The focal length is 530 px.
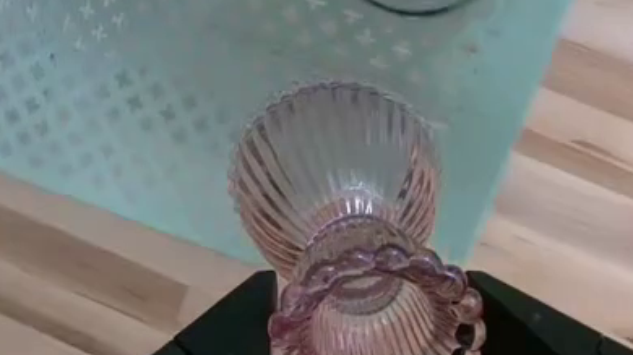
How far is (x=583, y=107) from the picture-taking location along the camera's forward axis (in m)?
0.34

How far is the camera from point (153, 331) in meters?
0.41

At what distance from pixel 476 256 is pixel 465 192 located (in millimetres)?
155

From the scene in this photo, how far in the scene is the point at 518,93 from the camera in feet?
0.71

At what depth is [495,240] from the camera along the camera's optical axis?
0.36m

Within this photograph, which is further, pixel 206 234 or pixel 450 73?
pixel 206 234

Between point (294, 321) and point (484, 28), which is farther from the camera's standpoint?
point (484, 28)

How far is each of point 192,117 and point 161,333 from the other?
0.756 feet

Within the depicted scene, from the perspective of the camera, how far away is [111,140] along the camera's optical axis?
0.25 meters

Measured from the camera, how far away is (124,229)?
0.40 metres

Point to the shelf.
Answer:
[43, 39]

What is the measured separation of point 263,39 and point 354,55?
0.04 m

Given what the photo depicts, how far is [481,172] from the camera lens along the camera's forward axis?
22.2 cm

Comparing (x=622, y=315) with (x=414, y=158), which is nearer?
(x=414, y=158)

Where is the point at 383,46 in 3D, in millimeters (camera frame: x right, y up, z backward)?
(28, 54, -224)

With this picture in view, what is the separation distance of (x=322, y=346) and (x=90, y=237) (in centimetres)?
34.8

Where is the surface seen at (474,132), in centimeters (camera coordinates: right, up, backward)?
(6.5, 1.9, -22.2)

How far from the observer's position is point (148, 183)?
24.5 centimetres

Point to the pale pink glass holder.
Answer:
[348,218]
